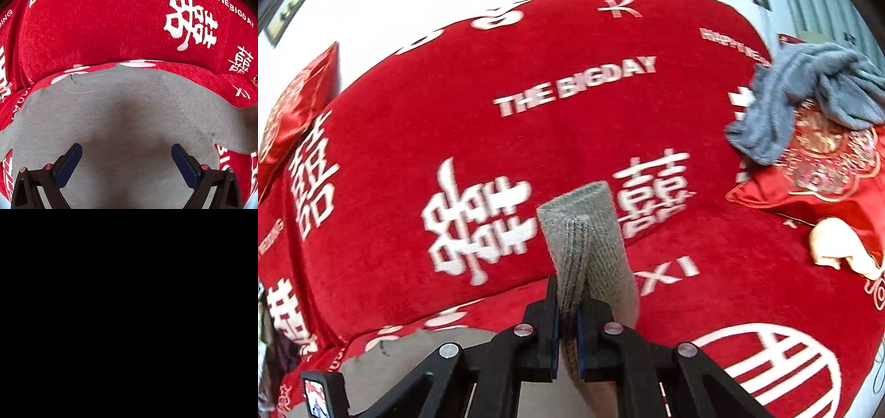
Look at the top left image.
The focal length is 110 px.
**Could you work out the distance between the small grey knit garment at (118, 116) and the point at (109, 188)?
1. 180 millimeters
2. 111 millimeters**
2

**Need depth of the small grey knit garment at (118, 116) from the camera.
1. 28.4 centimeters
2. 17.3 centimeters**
2

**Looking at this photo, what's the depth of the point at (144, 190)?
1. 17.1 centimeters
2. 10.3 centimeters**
2

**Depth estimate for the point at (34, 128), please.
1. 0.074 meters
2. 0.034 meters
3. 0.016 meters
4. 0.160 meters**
4

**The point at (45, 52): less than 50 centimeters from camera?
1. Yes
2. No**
1

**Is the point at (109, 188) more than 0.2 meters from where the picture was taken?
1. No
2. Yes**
1

